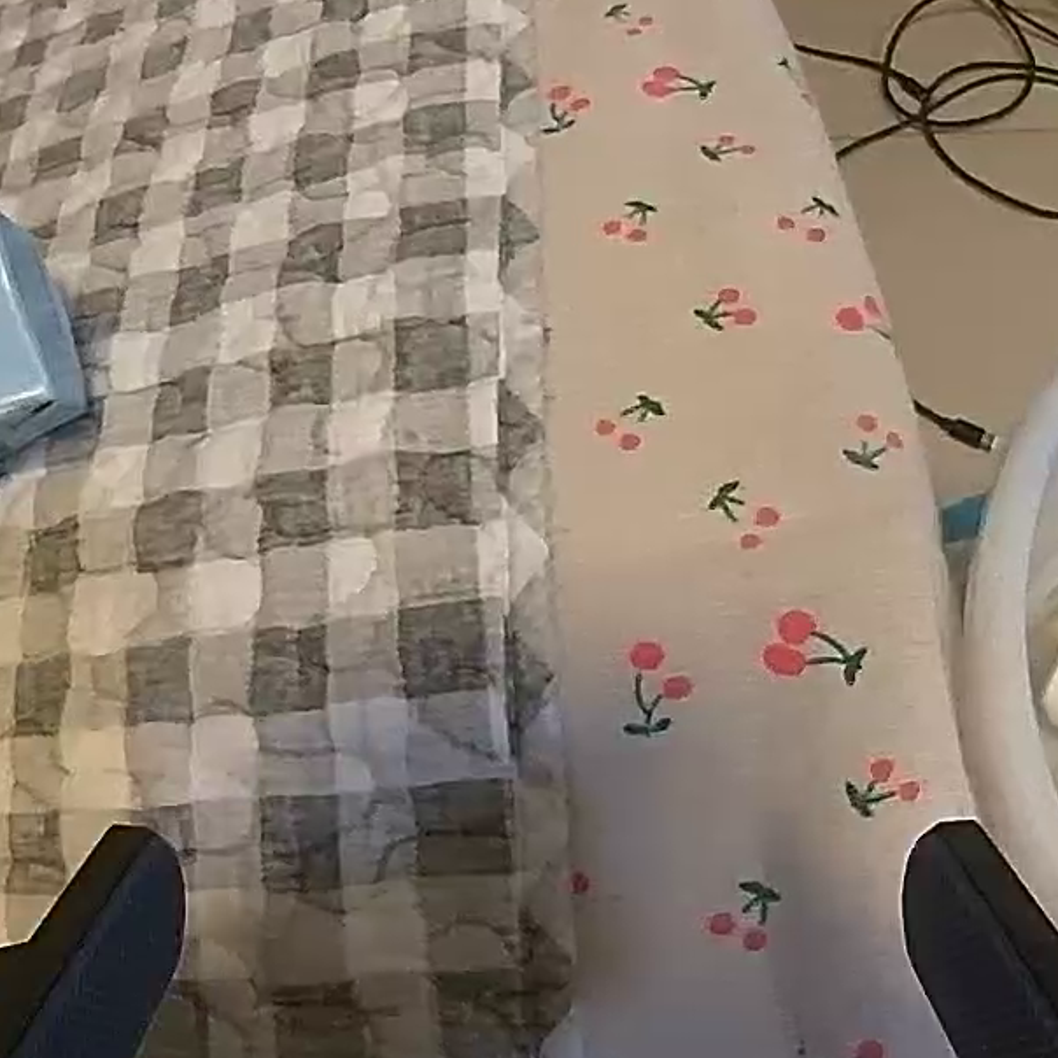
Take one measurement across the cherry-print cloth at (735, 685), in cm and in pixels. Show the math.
Physical size ≈ 7.0 cm
Endpoints: (557, 701), (948, 666)
Size in the image = sqrt((948 - 557)^2 + (701 - 666)^2) = 393 px
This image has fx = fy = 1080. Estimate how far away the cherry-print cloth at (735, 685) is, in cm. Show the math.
Depth = focal length * physical size / size in the image = 1080 * 7.0 / 393 = 19.2 cm
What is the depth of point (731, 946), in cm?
17.0
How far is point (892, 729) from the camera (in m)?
0.18
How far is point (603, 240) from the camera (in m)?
0.23
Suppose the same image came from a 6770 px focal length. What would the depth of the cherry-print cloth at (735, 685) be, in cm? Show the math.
Depth = focal length * physical size / size in the image = 6770 * 7.0 / 393 = 120.6 cm
